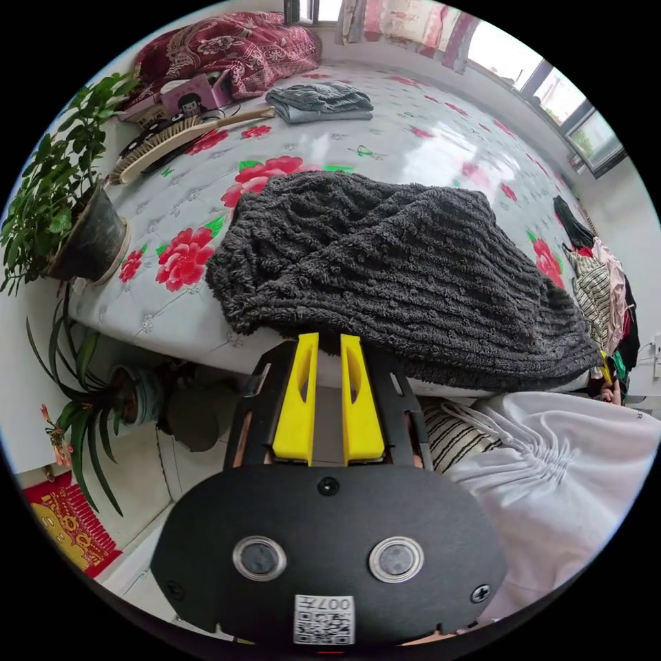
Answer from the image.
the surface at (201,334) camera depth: 24.2 centimeters.
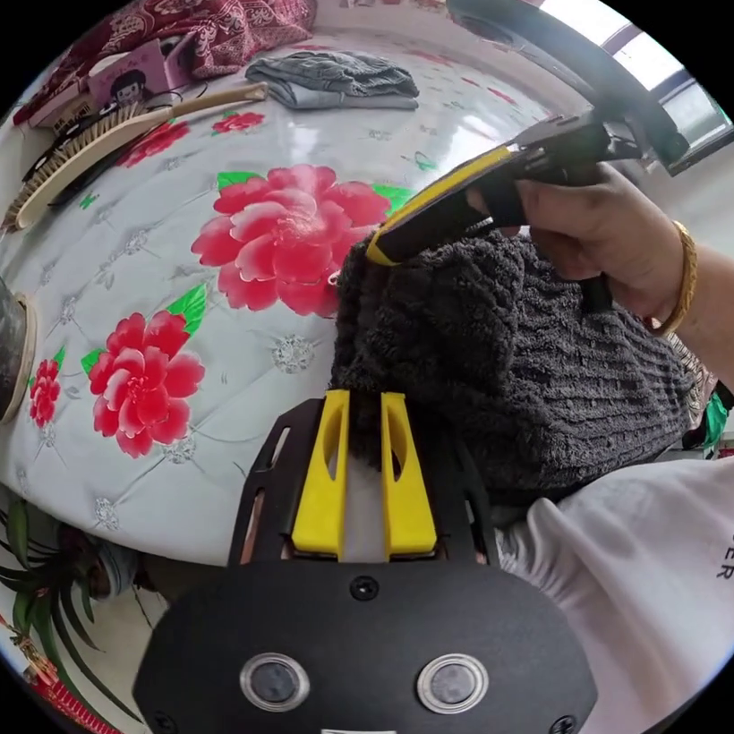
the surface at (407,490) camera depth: 7.1 centimeters.
